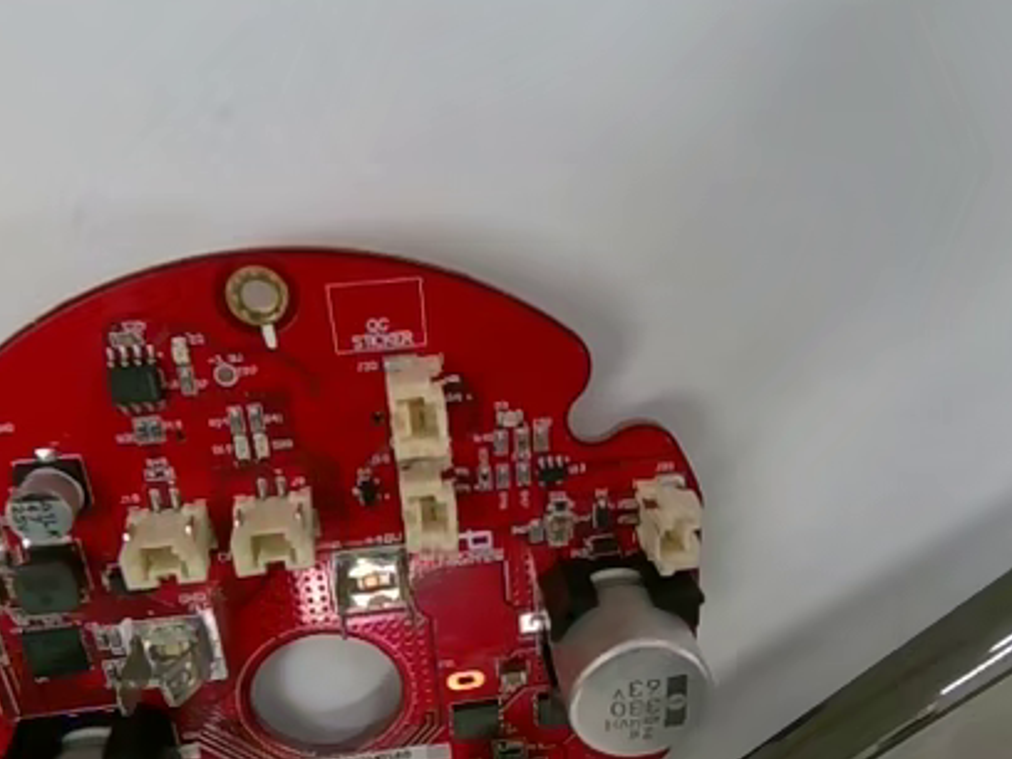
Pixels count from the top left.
To shove the circuit board located at (226, 467) toward the middle of the image, which side of it do you press on, right or left?

Left.

If the photo were mistakenly rotated 180 degrees and then flipped top-to-bottom, which side of centre would the circuit board located at (226, 467) be on, right or left?

Right.

